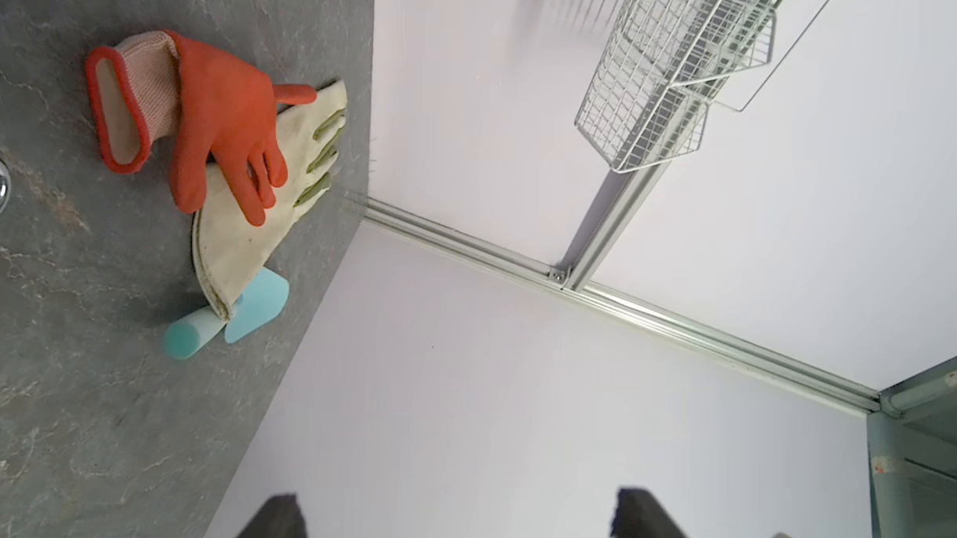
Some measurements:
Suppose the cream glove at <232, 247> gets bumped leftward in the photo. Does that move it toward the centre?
No

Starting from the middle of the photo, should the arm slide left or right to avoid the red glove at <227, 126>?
Right

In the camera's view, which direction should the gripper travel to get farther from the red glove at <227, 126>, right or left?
Right

